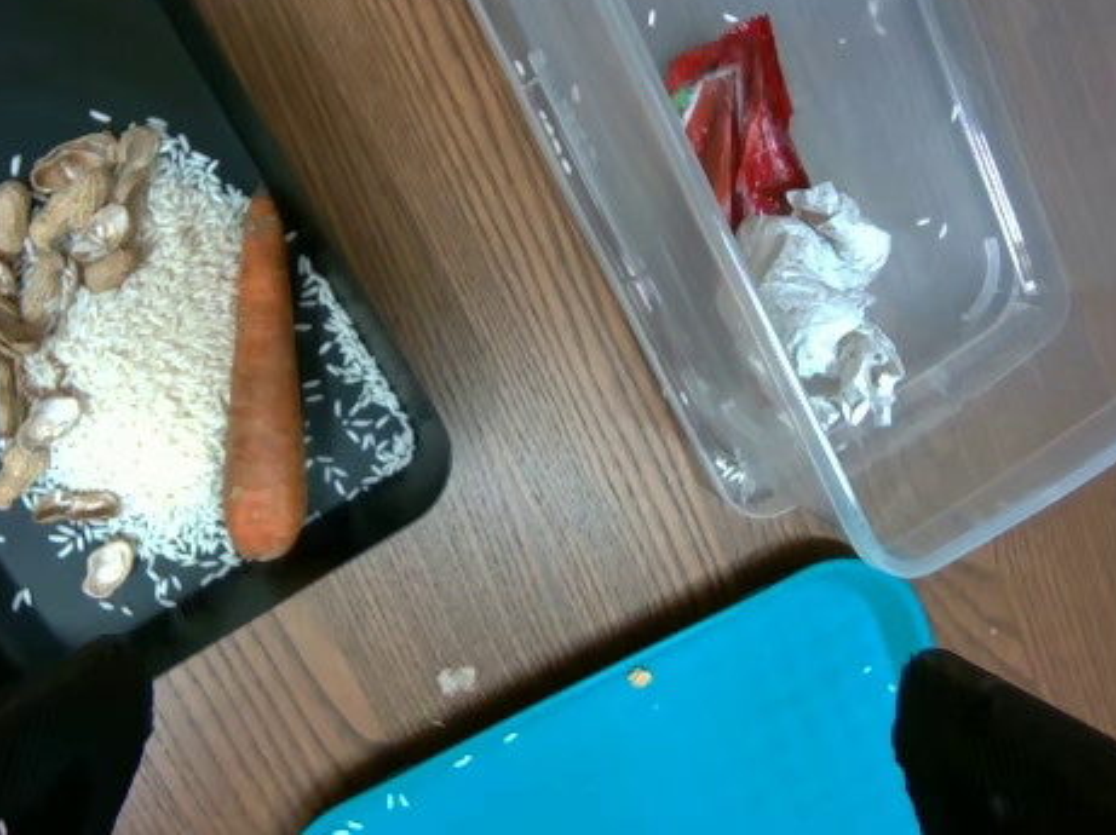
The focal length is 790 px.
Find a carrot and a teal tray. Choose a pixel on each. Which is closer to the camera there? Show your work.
Carrot: at (267, 480), depth ≈ 26.3 cm
Teal tray: at (734, 749), depth ≈ 35.3 cm
Depths: 26.3 < 35.3
Answer: carrot
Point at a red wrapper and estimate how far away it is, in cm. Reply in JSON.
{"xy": [725, 73], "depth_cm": 29.0}
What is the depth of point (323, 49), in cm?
28.1
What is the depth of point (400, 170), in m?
0.29
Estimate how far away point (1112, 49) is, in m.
0.27
